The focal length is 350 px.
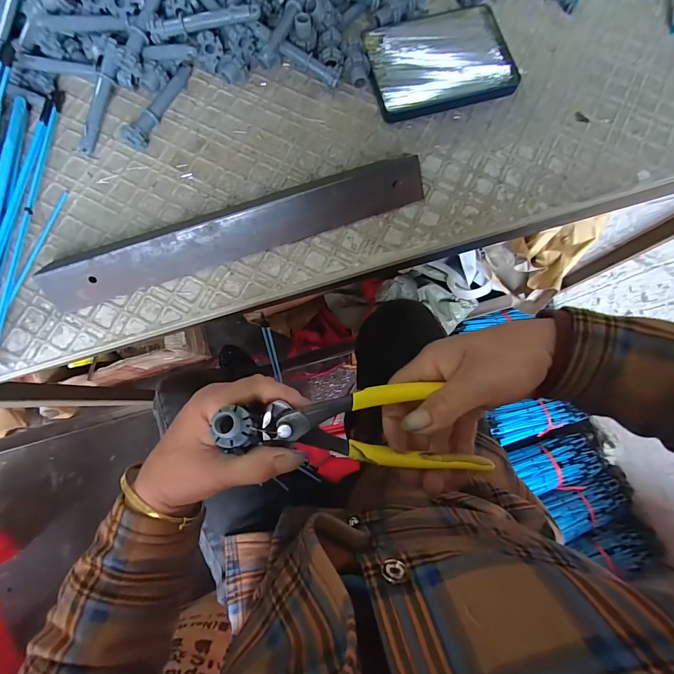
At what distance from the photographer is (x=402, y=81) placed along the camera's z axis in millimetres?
327

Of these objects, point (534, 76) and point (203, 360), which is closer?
point (534, 76)

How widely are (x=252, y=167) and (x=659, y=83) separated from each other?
0.39 m

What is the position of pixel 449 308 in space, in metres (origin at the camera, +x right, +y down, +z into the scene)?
(0.288, -0.073, 0.894)

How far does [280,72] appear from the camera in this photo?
32.9cm

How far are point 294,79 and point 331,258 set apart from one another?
18.2 cm

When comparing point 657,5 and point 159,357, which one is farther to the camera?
point 159,357

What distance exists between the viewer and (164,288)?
0.29 metres

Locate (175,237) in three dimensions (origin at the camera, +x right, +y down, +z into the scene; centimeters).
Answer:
(-12.7, -7.8, 27.4)

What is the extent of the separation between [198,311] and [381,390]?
0.542 ft

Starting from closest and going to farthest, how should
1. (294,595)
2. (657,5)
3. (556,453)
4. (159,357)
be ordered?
(294,595)
(657,5)
(159,357)
(556,453)

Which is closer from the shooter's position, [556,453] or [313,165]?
[313,165]

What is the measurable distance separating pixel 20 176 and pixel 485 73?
423 millimetres

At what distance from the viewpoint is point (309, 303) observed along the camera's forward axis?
3.450 feet

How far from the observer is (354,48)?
311mm

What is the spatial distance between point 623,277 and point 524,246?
0.25 metres

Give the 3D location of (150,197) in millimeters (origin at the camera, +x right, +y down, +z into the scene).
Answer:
(-164, -123, 307)

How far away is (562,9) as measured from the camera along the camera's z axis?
0.34 metres

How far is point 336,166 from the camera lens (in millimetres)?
315

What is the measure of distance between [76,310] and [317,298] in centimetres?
78.2

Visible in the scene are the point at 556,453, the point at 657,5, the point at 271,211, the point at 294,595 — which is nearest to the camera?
the point at 294,595

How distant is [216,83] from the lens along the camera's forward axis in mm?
330

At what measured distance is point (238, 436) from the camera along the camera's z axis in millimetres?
203
